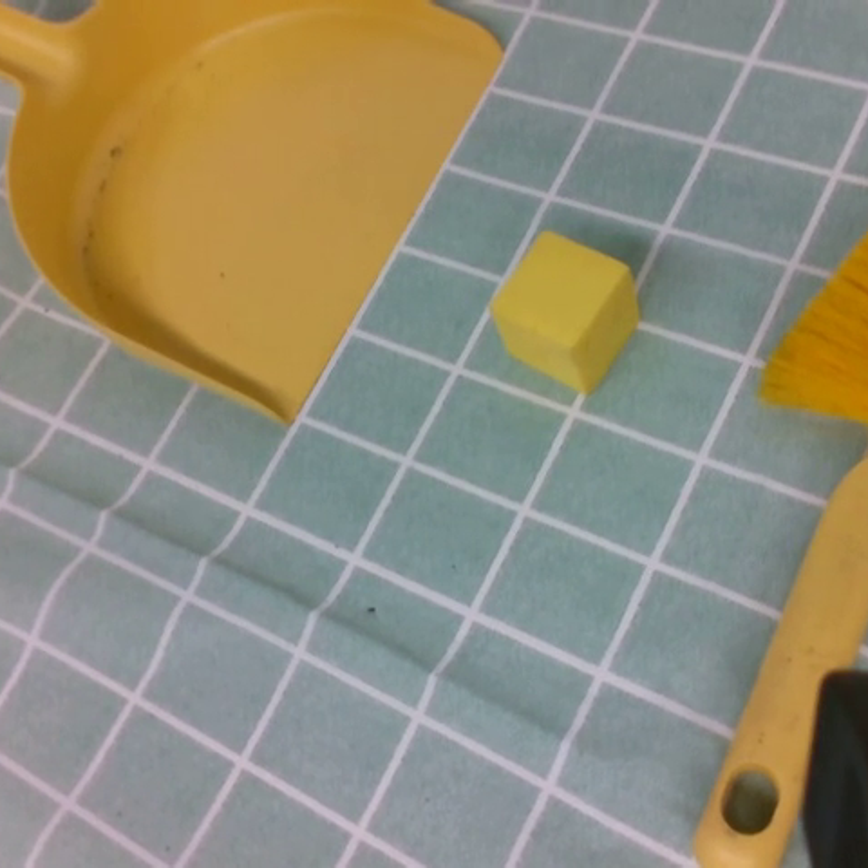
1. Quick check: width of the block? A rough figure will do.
Somewhere near 47mm.
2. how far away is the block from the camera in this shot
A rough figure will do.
The camera is 352mm from the block.
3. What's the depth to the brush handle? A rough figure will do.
The brush handle sits about 315mm away.
